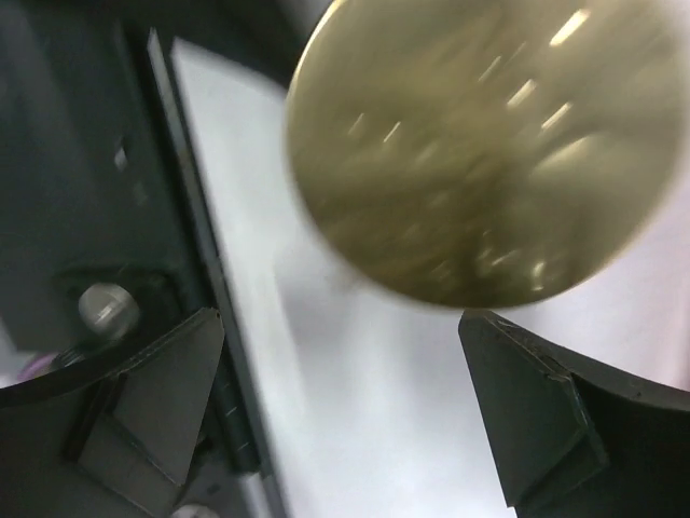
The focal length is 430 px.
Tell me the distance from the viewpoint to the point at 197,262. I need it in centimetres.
~20.0 centimetres
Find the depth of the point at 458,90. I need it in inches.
~3.2 inches
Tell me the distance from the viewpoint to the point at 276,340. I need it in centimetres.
~20.6 centimetres
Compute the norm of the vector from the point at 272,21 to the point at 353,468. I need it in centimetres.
~22.1 centimetres
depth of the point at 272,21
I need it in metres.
~0.110 metres
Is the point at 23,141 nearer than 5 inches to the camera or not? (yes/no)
no
